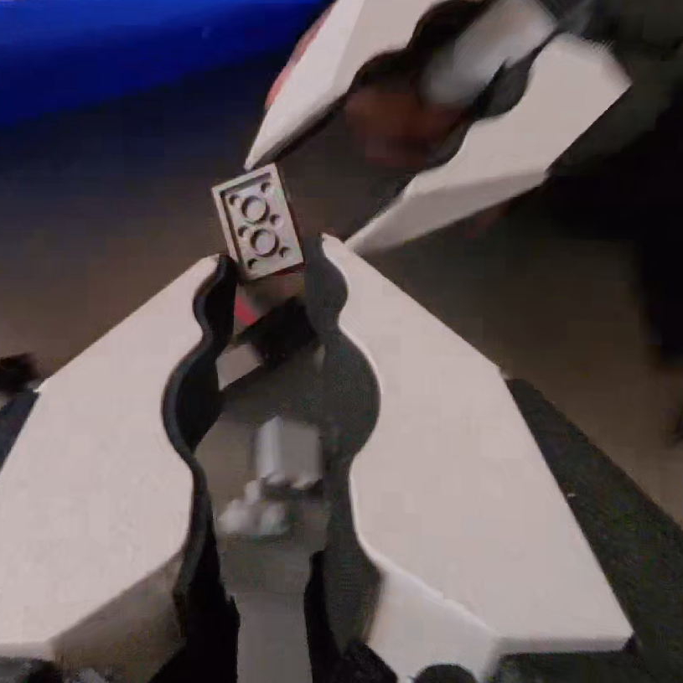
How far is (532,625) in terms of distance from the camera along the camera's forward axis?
0.223ft

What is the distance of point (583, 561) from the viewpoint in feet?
0.244

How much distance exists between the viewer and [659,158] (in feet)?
1.202

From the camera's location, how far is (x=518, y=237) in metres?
0.362

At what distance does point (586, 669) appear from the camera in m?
0.065

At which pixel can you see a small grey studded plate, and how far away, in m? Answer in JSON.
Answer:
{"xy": [257, 230], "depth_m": 0.149}

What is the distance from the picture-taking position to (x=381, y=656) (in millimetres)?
79

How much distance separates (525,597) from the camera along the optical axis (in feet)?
0.231
